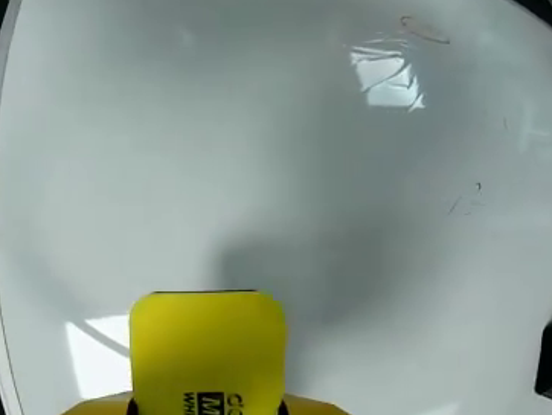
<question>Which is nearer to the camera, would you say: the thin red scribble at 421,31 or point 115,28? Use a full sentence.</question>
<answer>The nearer to the camera, of the thin red scribble at 421,31 and point 115,28, is point 115,28.</answer>
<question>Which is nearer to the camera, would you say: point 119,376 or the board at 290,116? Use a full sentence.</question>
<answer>The nearer to the camera, of point 119,376 and the board at 290,116, is point 119,376.</answer>
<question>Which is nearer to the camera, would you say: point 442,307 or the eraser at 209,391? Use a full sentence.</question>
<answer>The nearer to the camera, of point 442,307 and the eraser at 209,391, is the eraser at 209,391.</answer>
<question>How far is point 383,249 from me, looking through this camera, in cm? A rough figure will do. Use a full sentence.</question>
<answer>Seen from the camera, point 383,249 lies at a depth of 20 centimeters.</answer>
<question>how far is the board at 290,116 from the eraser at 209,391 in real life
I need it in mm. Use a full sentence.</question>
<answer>Between the eraser at 209,391 and the board at 290,116, the distance is 169 millimeters.</answer>
